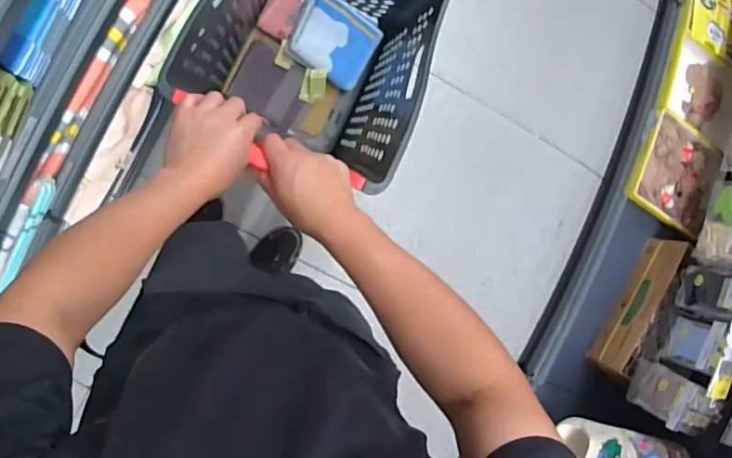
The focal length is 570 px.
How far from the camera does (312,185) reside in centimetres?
57.9

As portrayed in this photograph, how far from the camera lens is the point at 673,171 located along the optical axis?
1.695 m

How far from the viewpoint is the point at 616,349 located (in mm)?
1557

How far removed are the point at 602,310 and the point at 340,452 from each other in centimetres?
157.0

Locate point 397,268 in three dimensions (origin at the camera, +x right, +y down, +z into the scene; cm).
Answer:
(2.9, 3.5, 51.4)

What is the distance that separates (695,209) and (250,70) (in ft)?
4.986

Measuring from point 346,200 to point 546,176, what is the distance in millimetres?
1335

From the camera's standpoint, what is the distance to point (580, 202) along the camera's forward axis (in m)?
1.804

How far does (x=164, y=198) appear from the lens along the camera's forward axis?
0.497 meters

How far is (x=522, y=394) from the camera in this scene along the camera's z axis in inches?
17.73

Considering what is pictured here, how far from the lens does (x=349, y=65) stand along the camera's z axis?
4.573 feet

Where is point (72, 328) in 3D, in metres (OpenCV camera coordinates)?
(-0.209, 0.080, 0.374)

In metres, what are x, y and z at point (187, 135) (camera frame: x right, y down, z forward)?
(-0.184, -0.095, 0.564)

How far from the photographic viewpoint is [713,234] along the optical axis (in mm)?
1402

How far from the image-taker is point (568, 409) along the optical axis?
1603 millimetres

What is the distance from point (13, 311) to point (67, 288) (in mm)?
48
